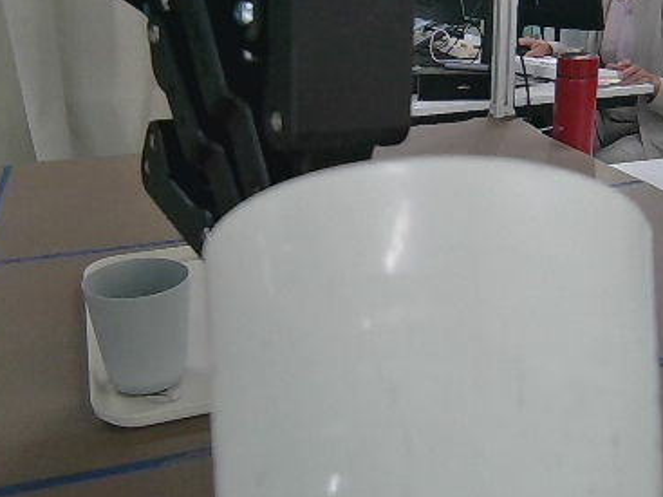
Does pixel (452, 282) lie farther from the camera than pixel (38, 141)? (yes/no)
no
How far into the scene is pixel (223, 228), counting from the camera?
~146 mm
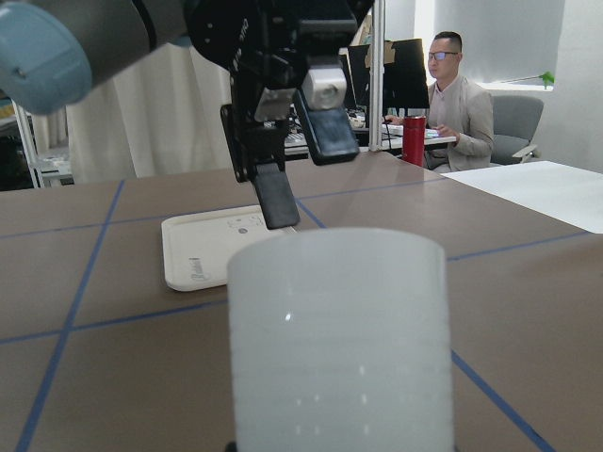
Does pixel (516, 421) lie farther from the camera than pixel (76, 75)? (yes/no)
yes
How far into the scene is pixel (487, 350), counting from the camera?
~449 mm
